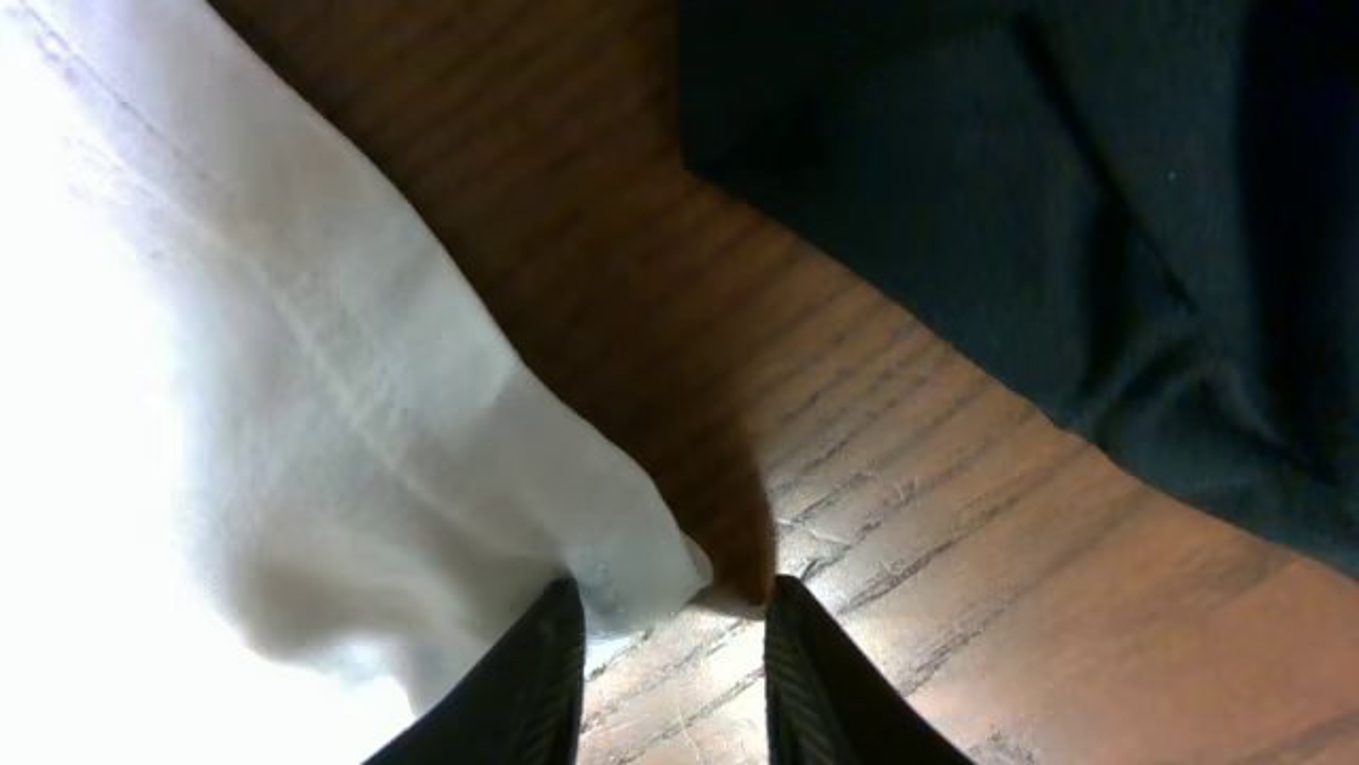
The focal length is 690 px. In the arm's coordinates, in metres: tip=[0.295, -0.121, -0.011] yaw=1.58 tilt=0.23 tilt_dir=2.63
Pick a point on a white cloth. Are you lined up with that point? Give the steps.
White cloth: at (308, 487)
Where the gripper would land: (667, 613)
Offset right in the image ≈ -0.047 m
Offset up in the image ≈ 0.022 m
Image right, in the arm's axes = (cos(yaw), sin(yaw)) = (cos(1.58), sin(1.58)) = (-0.009, 1.000)
Image up, in the arm's axes = (-sin(yaw), cos(yaw)) = (-1.000, -0.009)
Move = offset right × image right + offset up × image up = -0.047 × (-0.009, 1.000) + 0.022 × (-1.000, -0.009) = (-0.022, -0.047) m
Goal = tip + move = (0.295, -0.121) + (-0.022, -0.047) = (0.273, -0.168) m
Distance to move = √((-0.022)² + (-0.047)²) = 0.052 m
Lined up (within 0.02 m)? 0.052 ≥ 0.02, so no
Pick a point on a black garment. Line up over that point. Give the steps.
Black garment: at (1069, 162)
Where the gripper would land: (667, 613)
Offset right in the image ≈ 0.046 m
Offset up in the image ≈ 0.062 m
Image right, in the arm's axes = (cos(yaw), sin(yaw)) = (cos(1.58), sin(1.58)) = (-0.009, 1.000)
Image up, in the arm's axes = (-sin(yaw), cos(yaw)) = (-1.000, -0.009)
Move = offset right × image right + offset up × image up = 0.046 × (-0.009, 1.000) + 0.062 × (-1.000, -0.009) = (-0.062, 0.045) m
Goal = tip + move = (0.295, -0.121) + (-0.062, 0.045) = (0.233, -0.076) m
Distance to move = √((-0.062)² + 0.045²) = 0.077 m
Lined up to begin with (within 0.02 m)? 0.077 ≥ 0.02, so no
